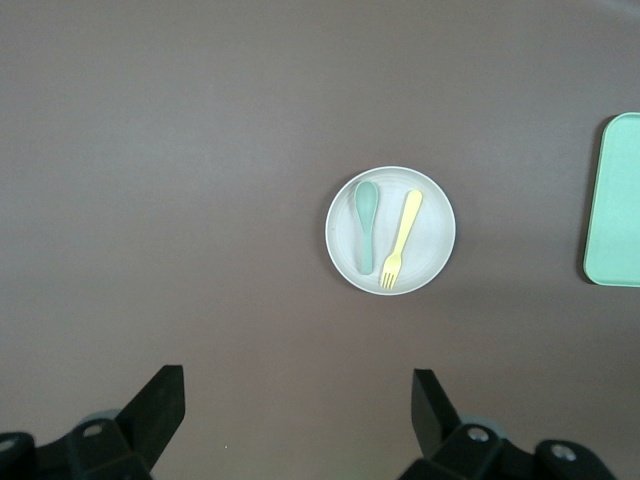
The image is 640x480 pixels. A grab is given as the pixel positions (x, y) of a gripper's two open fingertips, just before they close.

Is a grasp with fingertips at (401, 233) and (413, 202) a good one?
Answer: No

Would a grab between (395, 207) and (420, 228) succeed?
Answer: Yes

